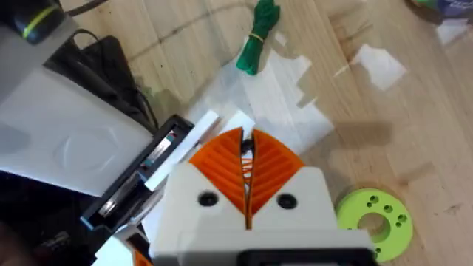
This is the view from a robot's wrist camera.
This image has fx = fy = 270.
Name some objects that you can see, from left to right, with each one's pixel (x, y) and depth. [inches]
- black cylindrical object: [34, 21]; 4.3 in
- black electronic device: [125, 197]; 7.8 in
- green twine bundle: [266, 13]; 14.0 in
- lime green plastic disc: [395, 236]; 13.1 in

